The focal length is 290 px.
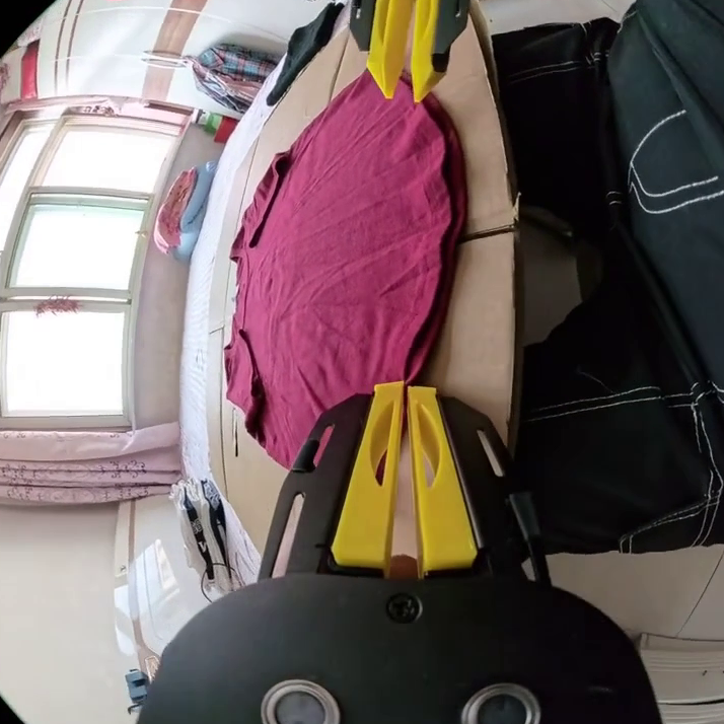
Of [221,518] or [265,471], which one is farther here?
[221,518]

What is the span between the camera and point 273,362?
604 mm

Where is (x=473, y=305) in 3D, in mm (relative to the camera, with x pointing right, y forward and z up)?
(105, 257, 56)

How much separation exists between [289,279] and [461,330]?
40.1 cm

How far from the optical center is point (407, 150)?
326 mm

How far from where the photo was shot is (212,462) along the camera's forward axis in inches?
56.05

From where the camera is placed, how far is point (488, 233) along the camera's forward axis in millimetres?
248

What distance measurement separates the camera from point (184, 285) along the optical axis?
328.6 centimetres

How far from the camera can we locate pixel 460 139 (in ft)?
0.902

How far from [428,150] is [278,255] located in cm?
42.0

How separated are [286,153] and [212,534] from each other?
1.787 metres

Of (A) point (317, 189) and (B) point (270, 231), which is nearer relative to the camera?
(A) point (317, 189)

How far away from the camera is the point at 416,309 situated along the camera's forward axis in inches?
11.78

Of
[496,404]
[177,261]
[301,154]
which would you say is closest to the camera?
[496,404]

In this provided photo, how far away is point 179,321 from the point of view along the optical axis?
3301 mm

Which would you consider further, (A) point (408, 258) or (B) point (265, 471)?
(B) point (265, 471)

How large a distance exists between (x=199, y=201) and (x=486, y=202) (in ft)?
11.443

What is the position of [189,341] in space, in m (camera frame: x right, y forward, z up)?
(-1.694, 2.539, 0.229)

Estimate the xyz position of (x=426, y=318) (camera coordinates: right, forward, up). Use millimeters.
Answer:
(65, 285, 45)

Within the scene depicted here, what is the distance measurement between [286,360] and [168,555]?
9.320ft

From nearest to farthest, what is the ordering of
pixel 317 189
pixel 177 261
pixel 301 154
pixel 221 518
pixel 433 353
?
pixel 433 353
pixel 317 189
pixel 301 154
pixel 221 518
pixel 177 261

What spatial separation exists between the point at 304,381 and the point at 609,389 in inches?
16.85

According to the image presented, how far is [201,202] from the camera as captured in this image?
2.651 m
